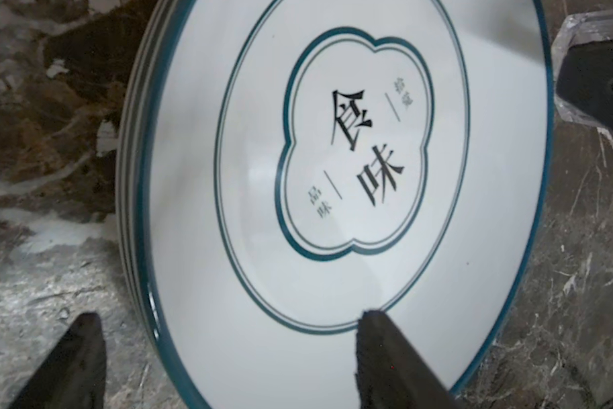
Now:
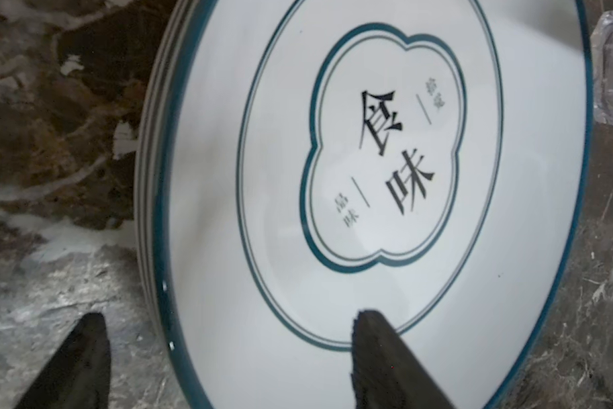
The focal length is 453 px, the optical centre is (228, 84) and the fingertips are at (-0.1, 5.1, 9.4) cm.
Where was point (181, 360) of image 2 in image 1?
[166, 349]
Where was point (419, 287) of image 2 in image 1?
[391, 274]
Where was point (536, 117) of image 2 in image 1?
[499, 115]
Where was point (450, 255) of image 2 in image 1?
[420, 245]
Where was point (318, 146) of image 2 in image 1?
[292, 142]
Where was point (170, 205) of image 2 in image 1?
[150, 201]
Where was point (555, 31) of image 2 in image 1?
[517, 35]
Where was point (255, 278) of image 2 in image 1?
[233, 265]
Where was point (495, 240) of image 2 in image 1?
[463, 231]
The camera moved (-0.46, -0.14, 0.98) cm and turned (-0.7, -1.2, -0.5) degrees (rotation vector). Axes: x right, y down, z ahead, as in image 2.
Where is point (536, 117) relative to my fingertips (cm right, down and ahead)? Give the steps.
Same point in image 1: (499, 115)
Lens distortion: small
Corrected for the turn = (499, 115) rotated by (0.7, 1.2, 0.5) degrees = (512, 112)
Shift in x = 512 - 536 = -24 px
Pixels from centre = 512 - 228 = 284 px
Depth = (focal length · move right - pixels from centre · move ahead) / shift = (453 · (-0.46) - 284 · 0.98) / (-24) = (-208.38 - 278.32) / (-24) = -486.7 / (-24) = 20.3 cm
Right of the camera = (x - centre x) · depth / focal length = (536 - 228) · 20.3 / 453 = 13.8 cm
Down from the camera = (y - centre y) · depth / focal length = (117 - 84) · 20.3 / 453 = 1.5 cm
Offset = (right, down, depth) - fingertips = (13.8, 1.5, 20.3) - (-0.1, 5.1, 9.4) = (13.9, -3.6, 10.9) cm
Is that point where the fingertips would close? no
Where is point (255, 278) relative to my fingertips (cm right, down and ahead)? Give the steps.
Same point in image 1: (233, 265)
Lens distortion: small
Corrected for the turn = (233, 265) rotated by (0.7, 1.2, 0.5) degrees = (241, 259)
Shift in y = 259 - 278 = -19 px
Pixels from centre = 259 - 84 = 175 px
Depth = (focal length · move down - pixels from centre · move ahead) / shift = (453 · (-0.14) - 175 · 0.98) / (-19) = (-63.42 - 171.5) / (-19) = -234.92 / (-19) = 12.4 cm
Right of the camera ≈ 0.7 cm
Down from the camera ≈ 5.0 cm
Offset = (right, down, depth) - fingertips = (0.7, 5.0, 12.4) - (-0.1, 5.1, 9.4) = (0.8, -0.1, 3.0) cm
Is that point where the fingertips would close? no
